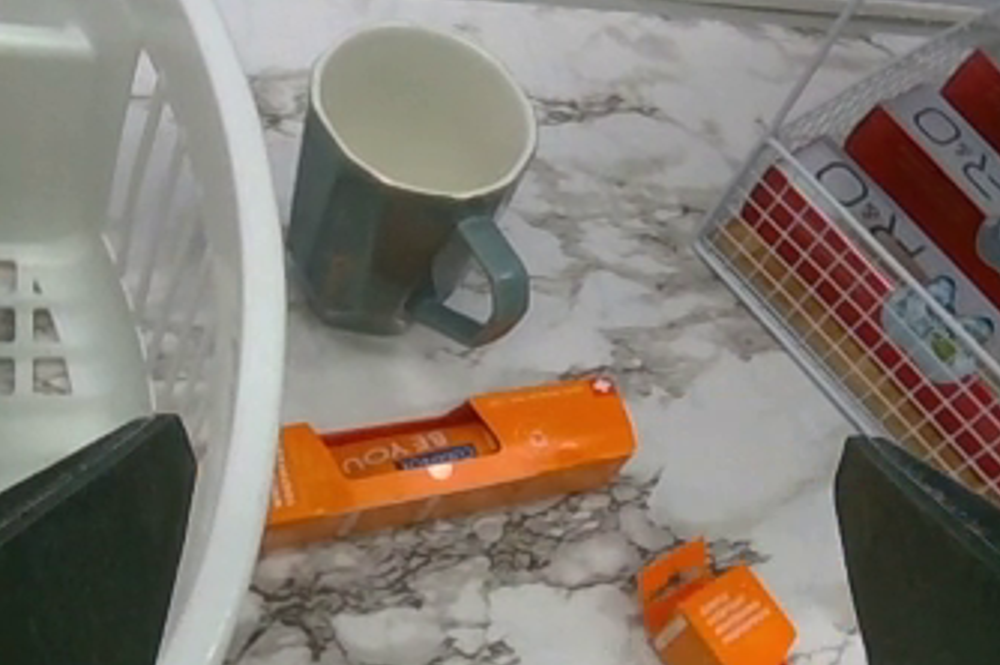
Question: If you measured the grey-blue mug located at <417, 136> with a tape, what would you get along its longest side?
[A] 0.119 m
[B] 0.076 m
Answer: [A] 0.119 m

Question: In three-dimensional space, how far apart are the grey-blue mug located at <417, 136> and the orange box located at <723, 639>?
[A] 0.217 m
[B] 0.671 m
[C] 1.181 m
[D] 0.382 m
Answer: [A] 0.217 m

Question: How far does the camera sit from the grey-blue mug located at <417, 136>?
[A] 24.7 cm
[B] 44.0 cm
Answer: [B] 44.0 cm

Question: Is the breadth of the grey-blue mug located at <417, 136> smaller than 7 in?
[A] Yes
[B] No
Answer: [A] Yes

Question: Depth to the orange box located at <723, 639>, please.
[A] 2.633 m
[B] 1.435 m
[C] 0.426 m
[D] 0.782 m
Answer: [C] 0.426 m

